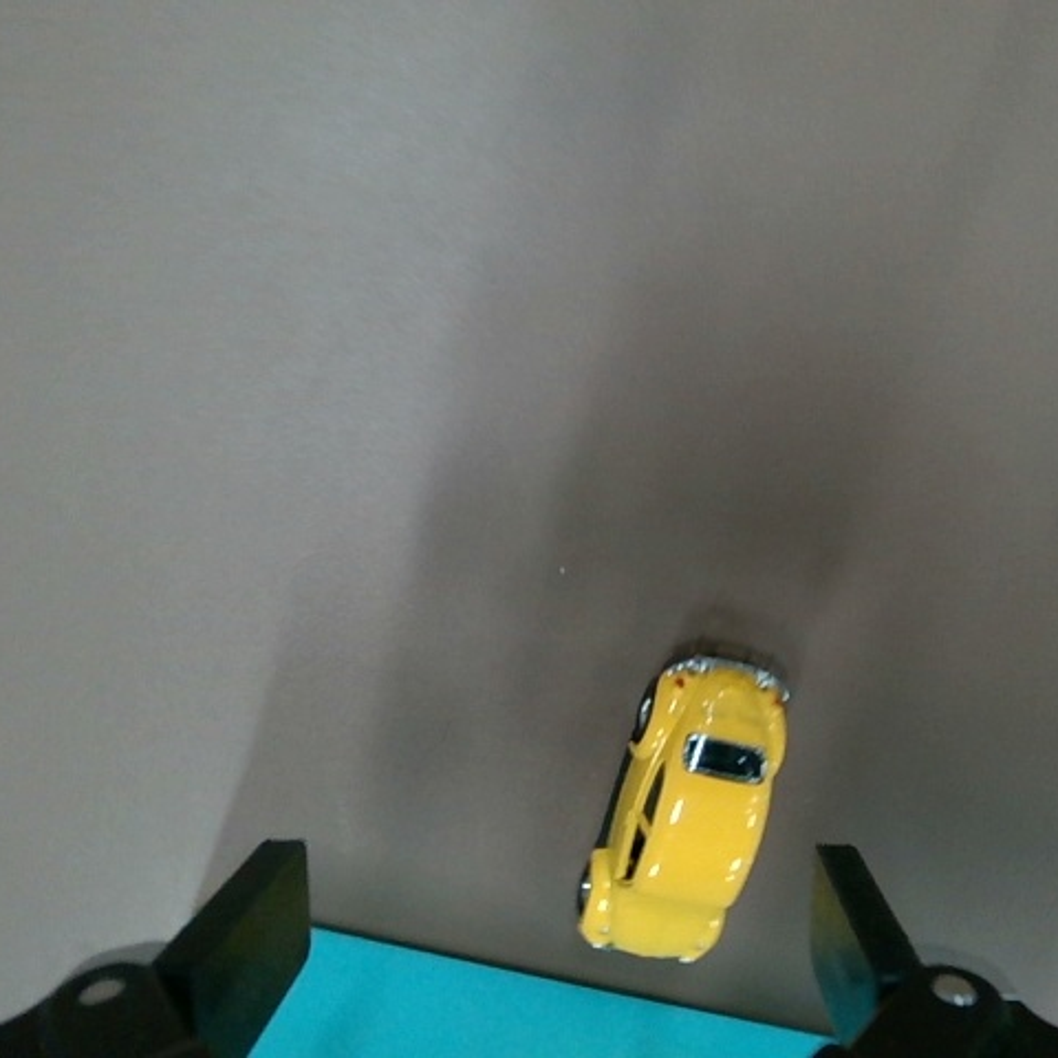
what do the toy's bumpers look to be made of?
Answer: They look like shiny chrome-finished plastic or metal.
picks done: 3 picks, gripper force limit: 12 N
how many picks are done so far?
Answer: 3 picks
Estimate the physical length of the yellow beetle car at pixel (688,805) from the picture. [centimetres] Roughly is fine.
Answer: 10 cm
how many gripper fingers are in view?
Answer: Two
Hey, how wide's the yellow beetle car at pixel (688,805) in centimetres? Roughly is fine.
Answer: 5 cm
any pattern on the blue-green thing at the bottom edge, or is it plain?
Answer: It looks plain, with no pattern on the part in view.
